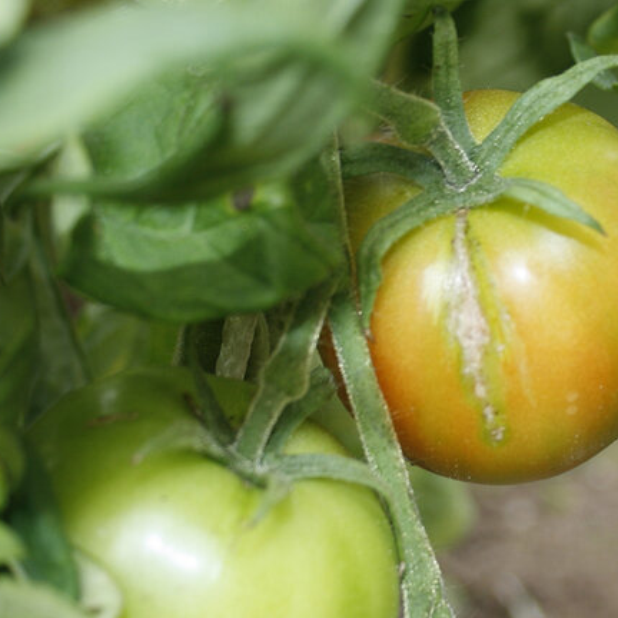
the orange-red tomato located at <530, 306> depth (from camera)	35.3 cm
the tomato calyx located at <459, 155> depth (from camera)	36.1 cm
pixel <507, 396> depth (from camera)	35.7 cm
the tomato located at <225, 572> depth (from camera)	32.0 cm
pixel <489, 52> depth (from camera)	48.3 cm
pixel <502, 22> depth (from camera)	48.2 cm
